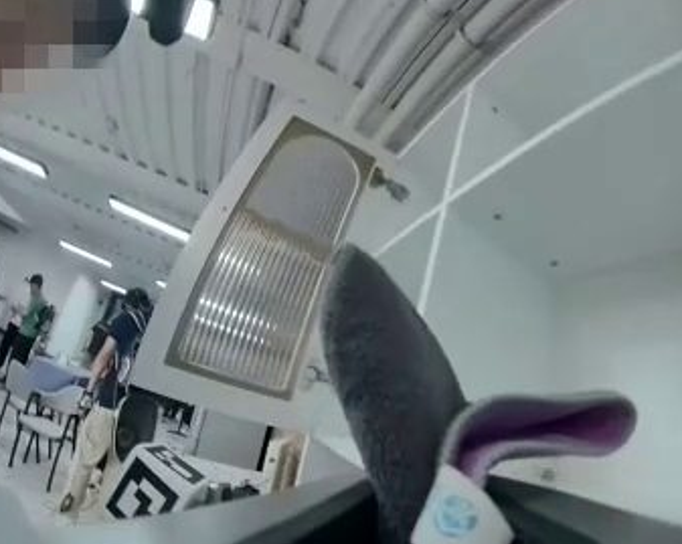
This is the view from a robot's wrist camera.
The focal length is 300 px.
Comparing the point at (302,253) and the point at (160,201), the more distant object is the point at (160,201).
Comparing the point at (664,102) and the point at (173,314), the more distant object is the point at (173,314).
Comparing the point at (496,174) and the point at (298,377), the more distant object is the point at (298,377).
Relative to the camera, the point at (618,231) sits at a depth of 270 mm.
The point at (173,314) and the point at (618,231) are 648 mm apart.
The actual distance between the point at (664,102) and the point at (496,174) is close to 176 mm.
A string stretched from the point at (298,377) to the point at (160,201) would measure 3781 mm.
